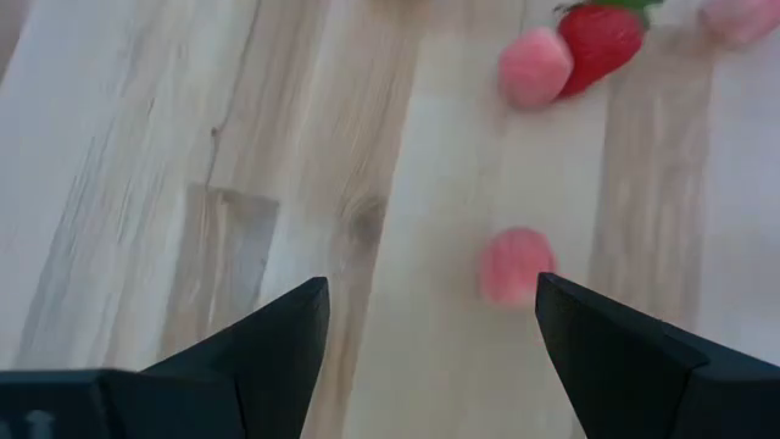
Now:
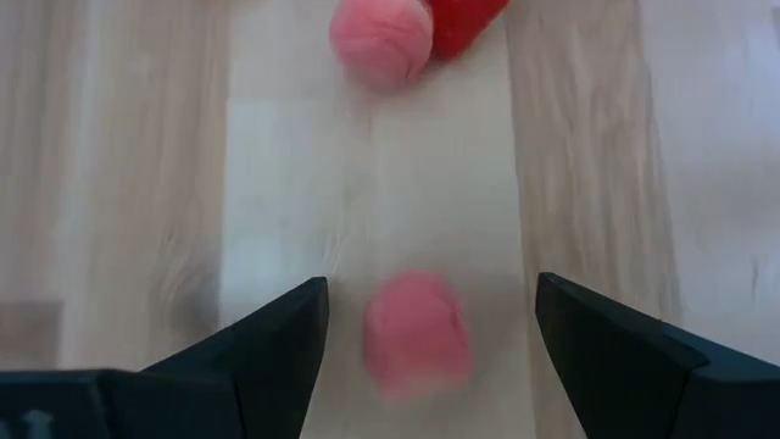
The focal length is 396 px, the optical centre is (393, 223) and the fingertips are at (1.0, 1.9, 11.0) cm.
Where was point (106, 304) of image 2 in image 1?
[308, 210]
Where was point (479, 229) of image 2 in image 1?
[565, 214]
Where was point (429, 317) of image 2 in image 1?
[533, 257]
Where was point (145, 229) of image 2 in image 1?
[341, 166]
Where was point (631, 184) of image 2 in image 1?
[678, 206]
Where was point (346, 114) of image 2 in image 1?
[492, 117]
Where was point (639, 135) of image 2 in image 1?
[691, 176]
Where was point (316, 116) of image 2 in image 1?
[471, 114]
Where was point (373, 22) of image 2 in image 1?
[536, 60]
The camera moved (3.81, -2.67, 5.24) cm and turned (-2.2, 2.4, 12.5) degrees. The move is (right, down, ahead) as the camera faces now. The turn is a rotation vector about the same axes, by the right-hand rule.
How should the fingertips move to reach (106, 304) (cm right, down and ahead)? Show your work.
Same point in image 1: (308, 210)
Lens distortion: small
Corrected for the turn = (308, 210) rotated by (2.2, -2.4, -12.5) degrees = (288, 215)
Parallax in x = 288 - 106 = 182 px
Pixels from centre = 288 - 393 = -105 px
Depth = (focal length * move right - pixels from centre * move ahead) / parallax = (396 * 3.81 - (-105) * 5.24) / 182 = (1508.76 - (-550.2)) / 182 = 2058.96 / 182 = 11.3 cm
Right of the camera = (x - centre x) * depth / focal length = (106 - 393) * 11.3 / 396 = -8.2 cm
Down from the camera = (y - centre y) * depth / focal length = (304 - 223) * 11.3 / 396 = 2.3 cm
From the fingertips = (right, down, depth) - fingertips = (-8.2, 2.3, 11.3) - (1.0, 1.9, 11.0) = (-9.2, 0.4, 0.3) cm
Is that point where the fingertips would close? no
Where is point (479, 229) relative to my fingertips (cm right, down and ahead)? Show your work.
Same point in image 1: (565, 214)
Lens distortion: small
Corrected for the turn = (565, 214) rotated by (2.2, -2.4, -12.5) degrees = (539, 164)
Parallax in y = 164 - 229 = -65 px
Pixels from centre = 164 - 223 = -59 px
Depth = (focal length * move down - pixels from centre * move ahead) / parallax = (396 * (-2.67) - (-59) * 5.24) / (-65) = (-1057.32 - (-309.16)) / (-65) = -748.16 / (-65) = 11.5 cm
Right of the camera = (x - centre x) * depth / focal length = (479 - 393) * 11.5 / 396 = 2.5 cm
Down from the camera = (y - centre y) * depth / focal length = (229 - 223) * 11.5 / 396 = 0.2 cm
From the fingertips = (right, down, depth) - fingertips = (2.5, 0.2, 11.5) - (1.0, 1.9, 11.0) = (1.5, -1.7, 0.5) cm
Is that point where the fingertips would close? maybe
